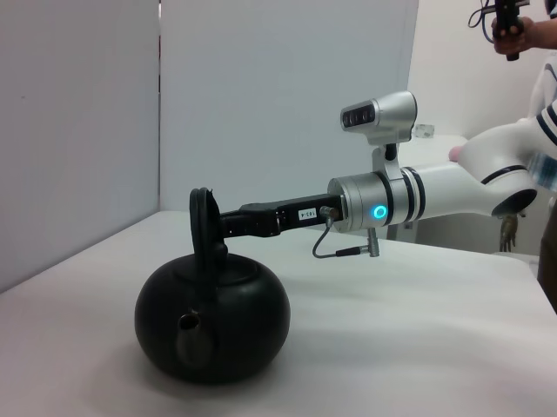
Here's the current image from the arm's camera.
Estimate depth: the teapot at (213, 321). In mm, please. Maybe 400 millimeters.
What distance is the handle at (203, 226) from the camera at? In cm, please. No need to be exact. Approximately 43 centimeters.
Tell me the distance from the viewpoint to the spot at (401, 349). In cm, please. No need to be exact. Maybe 52 centimeters.
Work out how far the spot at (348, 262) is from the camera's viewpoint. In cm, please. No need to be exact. The spot at (348, 262) sits about 74 centimeters away.
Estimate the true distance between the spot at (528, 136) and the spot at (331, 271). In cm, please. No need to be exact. roughly 30 centimeters
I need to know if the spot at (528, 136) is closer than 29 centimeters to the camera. No
